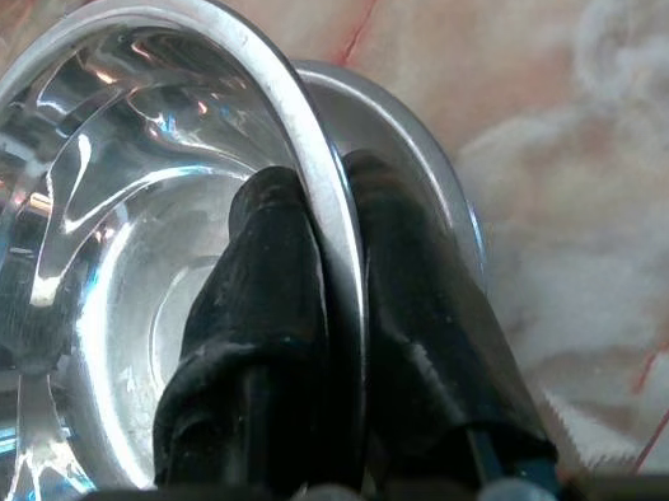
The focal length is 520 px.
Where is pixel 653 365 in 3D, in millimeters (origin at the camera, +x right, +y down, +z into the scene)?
(71, 25, 118)

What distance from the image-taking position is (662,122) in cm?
13.6

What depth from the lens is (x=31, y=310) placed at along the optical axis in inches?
5.97

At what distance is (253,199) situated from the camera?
0.073m

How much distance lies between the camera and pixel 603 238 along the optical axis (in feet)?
0.436

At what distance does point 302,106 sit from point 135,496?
0.055 metres

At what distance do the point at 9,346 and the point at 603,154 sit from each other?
178 millimetres

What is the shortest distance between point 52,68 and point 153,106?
2.4 centimetres

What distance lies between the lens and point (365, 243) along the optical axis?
0.066 metres

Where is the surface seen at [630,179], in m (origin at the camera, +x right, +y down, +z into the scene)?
(0.076, -0.018, 0.135)

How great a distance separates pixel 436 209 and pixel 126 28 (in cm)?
7.5

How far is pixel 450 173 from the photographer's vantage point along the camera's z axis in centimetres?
12.3

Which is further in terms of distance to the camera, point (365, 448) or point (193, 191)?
point (193, 191)

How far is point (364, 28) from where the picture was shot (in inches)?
8.18

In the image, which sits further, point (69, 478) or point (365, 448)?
point (69, 478)

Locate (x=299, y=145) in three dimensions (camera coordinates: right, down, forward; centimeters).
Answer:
(-0.5, -1.5, 7.2)

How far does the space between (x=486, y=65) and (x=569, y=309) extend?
0.285ft

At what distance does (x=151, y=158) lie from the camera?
5.48 inches

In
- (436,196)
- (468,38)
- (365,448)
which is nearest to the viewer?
(365,448)

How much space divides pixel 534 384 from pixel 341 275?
8.4cm

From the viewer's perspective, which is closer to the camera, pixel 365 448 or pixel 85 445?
pixel 365 448

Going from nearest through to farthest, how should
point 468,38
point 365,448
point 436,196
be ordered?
point 365,448 < point 436,196 < point 468,38

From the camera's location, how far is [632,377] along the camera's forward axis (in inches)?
4.69
